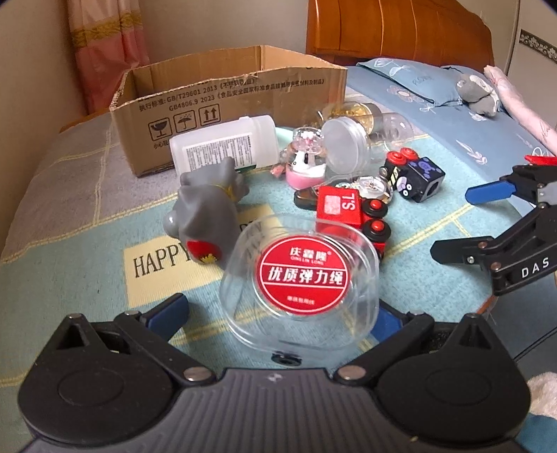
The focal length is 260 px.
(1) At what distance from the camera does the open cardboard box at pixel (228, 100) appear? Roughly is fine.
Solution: About 22 centimeters from the camera.
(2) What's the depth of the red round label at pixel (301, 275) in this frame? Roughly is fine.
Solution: Maybe 12 centimeters.
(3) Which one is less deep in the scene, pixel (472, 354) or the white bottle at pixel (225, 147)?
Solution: Pixel (472, 354), by the look of it.
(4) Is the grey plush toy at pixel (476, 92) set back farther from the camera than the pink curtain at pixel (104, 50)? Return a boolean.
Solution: true
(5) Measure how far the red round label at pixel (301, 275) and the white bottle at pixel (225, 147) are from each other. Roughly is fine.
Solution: Roughly 12 centimeters.
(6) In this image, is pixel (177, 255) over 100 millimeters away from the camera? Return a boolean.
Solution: true
